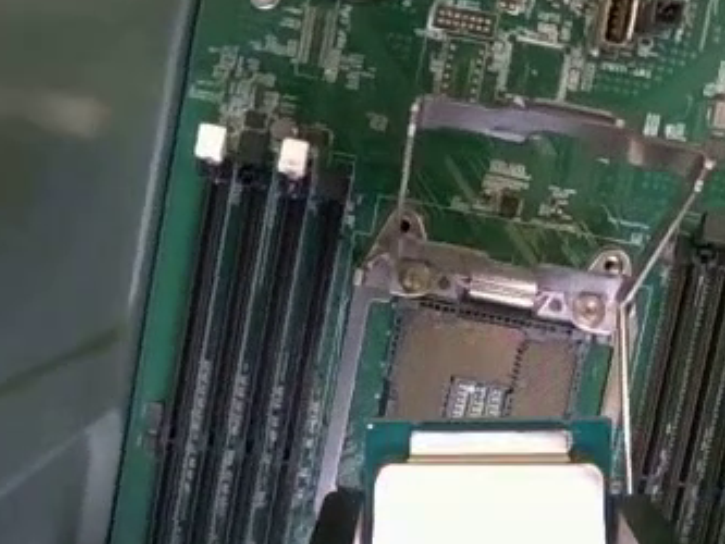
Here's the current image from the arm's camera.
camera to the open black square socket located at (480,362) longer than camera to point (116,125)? yep
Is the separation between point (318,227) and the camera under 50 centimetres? yep
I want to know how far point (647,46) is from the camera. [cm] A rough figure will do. 22 centimetres
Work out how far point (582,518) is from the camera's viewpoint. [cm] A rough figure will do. 14 centimetres
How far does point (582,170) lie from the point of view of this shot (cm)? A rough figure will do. 22 centimetres
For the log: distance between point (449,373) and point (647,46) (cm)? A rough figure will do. 10 centimetres
